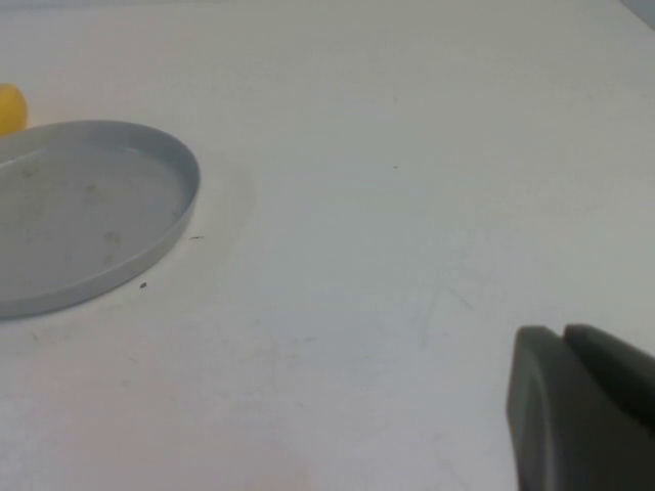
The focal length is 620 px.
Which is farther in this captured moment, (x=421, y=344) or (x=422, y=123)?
(x=422, y=123)

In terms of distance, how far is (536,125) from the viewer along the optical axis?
46.6cm

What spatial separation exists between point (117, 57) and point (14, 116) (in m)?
0.14

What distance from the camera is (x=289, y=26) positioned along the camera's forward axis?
62.0 cm

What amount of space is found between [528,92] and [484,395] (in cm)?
31.3

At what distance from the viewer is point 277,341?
305mm

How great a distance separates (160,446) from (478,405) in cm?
13.8

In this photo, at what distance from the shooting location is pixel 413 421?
0.27 m

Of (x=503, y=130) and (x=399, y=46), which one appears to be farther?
(x=399, y=46)

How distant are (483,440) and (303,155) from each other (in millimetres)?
242

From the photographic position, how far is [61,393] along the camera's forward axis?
283 millimetres

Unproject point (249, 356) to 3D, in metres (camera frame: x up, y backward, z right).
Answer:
(-0.047, -0.298, -0.037)

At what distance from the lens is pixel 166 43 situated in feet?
1.92

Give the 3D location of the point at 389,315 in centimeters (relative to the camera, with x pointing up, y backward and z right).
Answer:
(-2.9, -31.8, 3.3)

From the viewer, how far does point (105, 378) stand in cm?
28.9

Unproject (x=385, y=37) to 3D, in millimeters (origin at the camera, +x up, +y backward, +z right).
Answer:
(212, -596, 57)

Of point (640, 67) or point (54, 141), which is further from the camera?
point (640, 67)

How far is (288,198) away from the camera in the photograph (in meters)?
0.40

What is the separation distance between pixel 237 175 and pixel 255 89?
0.13 m

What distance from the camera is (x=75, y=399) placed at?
28.0 cm

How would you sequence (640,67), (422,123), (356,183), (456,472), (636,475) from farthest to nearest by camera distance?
(640,67) > (422,123) > (356,183) > (456,472) > (636,475)

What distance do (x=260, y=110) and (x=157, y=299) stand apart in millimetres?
213

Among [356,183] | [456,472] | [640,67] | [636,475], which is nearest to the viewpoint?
[636,475]
